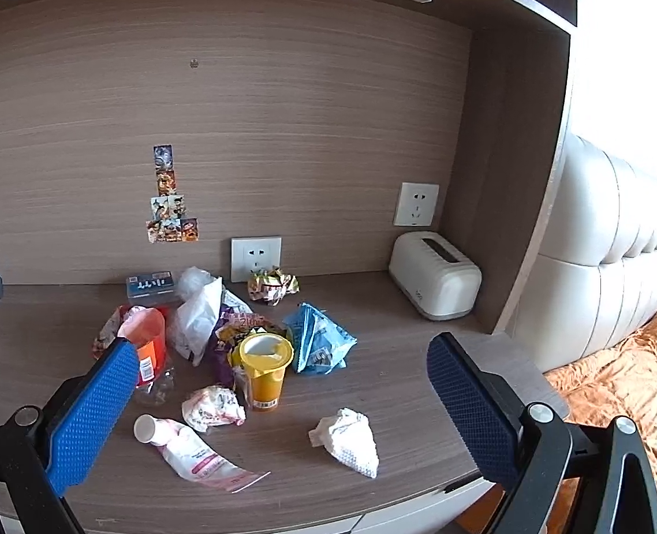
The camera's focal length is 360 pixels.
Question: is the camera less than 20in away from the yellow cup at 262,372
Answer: yes

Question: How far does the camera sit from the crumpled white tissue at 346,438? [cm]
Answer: about 33.8cm

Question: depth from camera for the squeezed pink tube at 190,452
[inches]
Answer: about 12.3in

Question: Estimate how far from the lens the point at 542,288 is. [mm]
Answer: about 679mm

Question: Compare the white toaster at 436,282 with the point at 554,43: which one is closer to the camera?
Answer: the point at 554,43

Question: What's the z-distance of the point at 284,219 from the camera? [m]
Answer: about 0.584m

